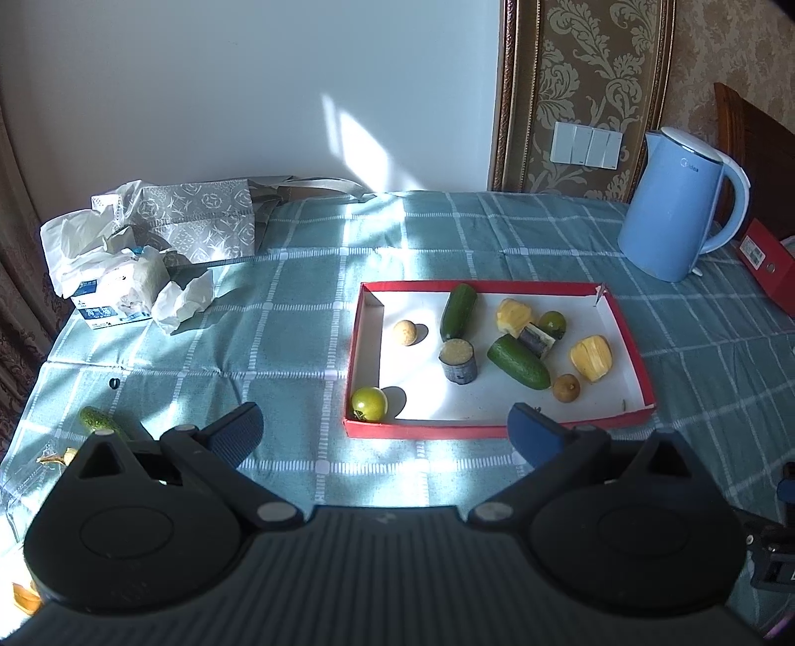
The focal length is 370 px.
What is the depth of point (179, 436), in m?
0.086
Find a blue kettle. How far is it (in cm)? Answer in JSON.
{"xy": [664, 238], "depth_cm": 45.2}
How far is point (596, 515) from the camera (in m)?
0.053
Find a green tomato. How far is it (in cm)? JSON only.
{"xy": [368, 402], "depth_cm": 32.1}
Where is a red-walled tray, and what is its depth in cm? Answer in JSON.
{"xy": [429, 407], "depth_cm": 35.0}
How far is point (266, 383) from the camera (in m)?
0.375
